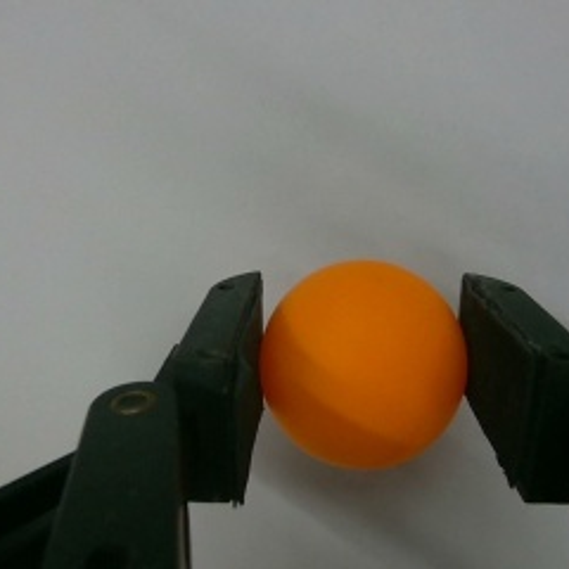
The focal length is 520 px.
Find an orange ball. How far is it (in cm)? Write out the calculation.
Location: (363, 349)
Edge pixels: (363, 261), (363, 468)
Size in the image = 468 - 261 = 207 px
Real size ≈ 3.4 cm
Depth = focal length × real size / size in the image = 520 × 3.4 / 207 = 8.5 cm
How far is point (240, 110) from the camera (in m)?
0.150
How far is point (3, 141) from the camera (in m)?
0.146
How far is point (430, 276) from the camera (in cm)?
13.7
